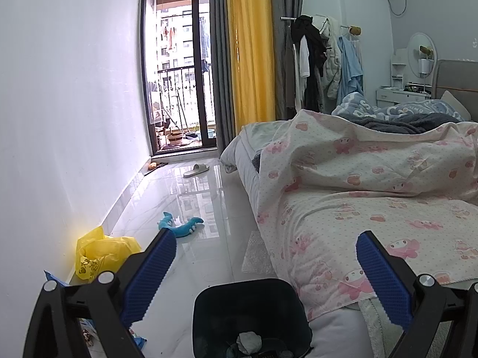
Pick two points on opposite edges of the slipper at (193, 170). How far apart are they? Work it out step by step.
Actual span ≈ 22.8 cm
Edges: (183, 175), (207, 165)
Span in the image = √((207 - 183)² + (175 - 165)²) = 26 px
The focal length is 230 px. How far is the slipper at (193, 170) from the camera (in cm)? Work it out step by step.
Distance = focal length × actual span / span in the image = 230 × 22.8 / 26 = 201.7 cm
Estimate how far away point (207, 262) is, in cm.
90.0
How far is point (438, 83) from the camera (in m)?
1.663
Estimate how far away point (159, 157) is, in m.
2.219
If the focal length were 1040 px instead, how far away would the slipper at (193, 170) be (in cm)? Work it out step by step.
Distance = focal length × actual span / span in the image = 1040 × 22.8 / 26 = 912.0 cm
